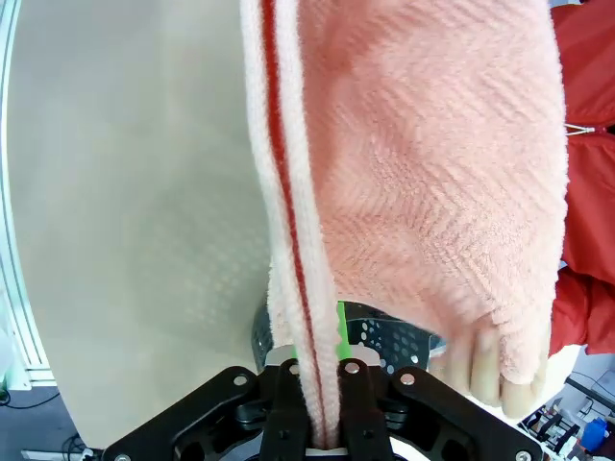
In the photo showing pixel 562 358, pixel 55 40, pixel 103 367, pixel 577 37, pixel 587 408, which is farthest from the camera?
pixel 587 408

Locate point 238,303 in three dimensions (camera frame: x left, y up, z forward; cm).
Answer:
(11.4, -11.0, 55.8)

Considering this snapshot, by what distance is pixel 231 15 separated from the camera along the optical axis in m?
0.446

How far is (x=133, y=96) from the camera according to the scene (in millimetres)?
425

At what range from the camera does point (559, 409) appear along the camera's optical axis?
3.206 metres

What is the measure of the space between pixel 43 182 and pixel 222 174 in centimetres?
27.7

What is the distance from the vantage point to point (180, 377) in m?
0.547

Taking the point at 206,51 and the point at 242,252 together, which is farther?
the point at 242,252

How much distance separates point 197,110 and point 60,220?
0.860 feet

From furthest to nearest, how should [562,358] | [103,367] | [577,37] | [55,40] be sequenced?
[562,358] > [103,367] > [55,40] > [577,37]

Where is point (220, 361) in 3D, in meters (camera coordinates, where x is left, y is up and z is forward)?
(0.153, -0.218, 0.569)

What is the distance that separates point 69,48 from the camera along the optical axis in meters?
0.366

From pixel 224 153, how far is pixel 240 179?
0.047 metres

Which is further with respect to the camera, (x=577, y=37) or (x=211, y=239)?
(x=211, y=239)

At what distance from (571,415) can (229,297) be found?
4.688 meters

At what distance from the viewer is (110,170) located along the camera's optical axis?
43.7 cm

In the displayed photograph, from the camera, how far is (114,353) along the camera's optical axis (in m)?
0.494

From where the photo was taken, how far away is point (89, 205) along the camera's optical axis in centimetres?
43.6

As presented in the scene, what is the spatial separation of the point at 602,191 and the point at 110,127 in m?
0.610

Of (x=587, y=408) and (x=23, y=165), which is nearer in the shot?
(x=23, y=165)

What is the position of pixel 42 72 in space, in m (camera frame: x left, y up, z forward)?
(0.386, 0.239, 0.358)

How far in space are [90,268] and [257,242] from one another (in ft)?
0.876

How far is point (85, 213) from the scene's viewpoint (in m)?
0.435
